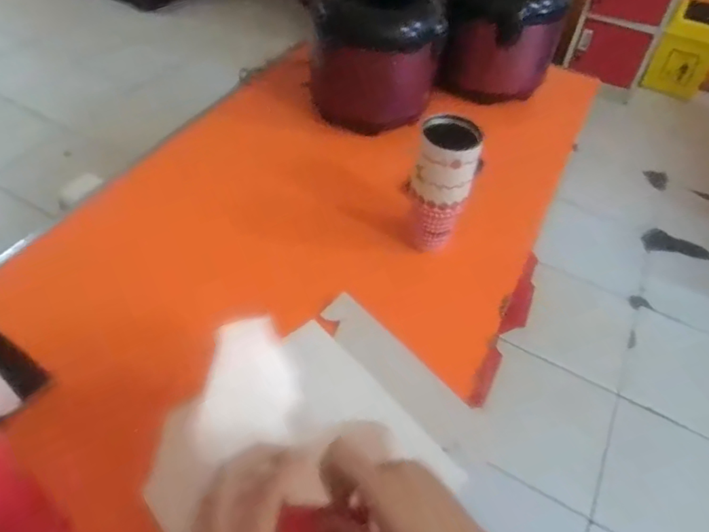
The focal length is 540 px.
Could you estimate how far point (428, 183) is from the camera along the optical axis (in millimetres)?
744

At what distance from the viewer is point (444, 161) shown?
710 mm

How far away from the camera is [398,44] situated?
97.3 centimetres

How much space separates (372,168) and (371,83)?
0.832 ft

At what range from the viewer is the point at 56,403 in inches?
27.80

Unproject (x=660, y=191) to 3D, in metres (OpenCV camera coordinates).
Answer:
(1.252, -0.315, 2.191)

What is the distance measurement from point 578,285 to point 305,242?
1.203 metres

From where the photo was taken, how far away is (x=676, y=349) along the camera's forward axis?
5.641 feet

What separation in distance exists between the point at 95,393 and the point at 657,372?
159.8 cm

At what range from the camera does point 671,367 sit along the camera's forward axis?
1694 millimetres

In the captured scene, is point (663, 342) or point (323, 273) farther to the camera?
point (663, 342)

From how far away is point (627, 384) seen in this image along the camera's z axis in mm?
1678

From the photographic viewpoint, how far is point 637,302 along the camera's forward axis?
6.193 feet

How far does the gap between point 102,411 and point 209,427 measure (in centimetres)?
23.7

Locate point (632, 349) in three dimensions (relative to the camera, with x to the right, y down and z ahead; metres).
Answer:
(0.865, 0.248, 1.720)

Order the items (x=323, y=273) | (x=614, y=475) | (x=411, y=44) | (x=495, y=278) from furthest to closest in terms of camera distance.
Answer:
(x=495, y=278) > (x=614, y=475) > (x=411, y=44) > (x=323, y=273)

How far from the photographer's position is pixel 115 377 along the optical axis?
74.8 cm

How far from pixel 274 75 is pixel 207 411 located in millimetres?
732

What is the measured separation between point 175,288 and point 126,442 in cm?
21.0

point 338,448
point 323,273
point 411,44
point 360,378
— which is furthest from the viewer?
point 411,44

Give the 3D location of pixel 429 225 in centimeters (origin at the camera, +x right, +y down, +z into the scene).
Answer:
(11.2, -6.6, 80.4)

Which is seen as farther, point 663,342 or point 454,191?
point 663,342

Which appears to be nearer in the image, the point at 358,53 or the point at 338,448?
the point at 338,448
